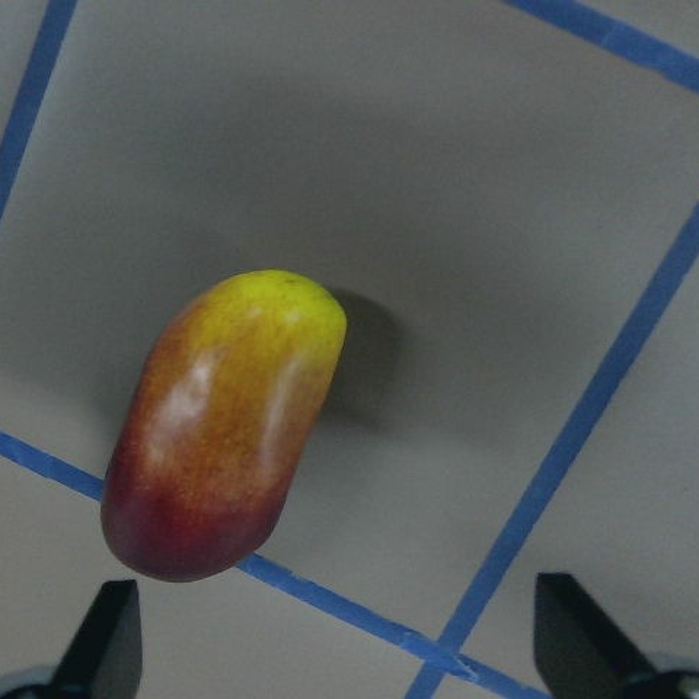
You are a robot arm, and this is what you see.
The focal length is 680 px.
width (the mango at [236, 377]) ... 59 mm
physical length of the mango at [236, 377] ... 110 mm
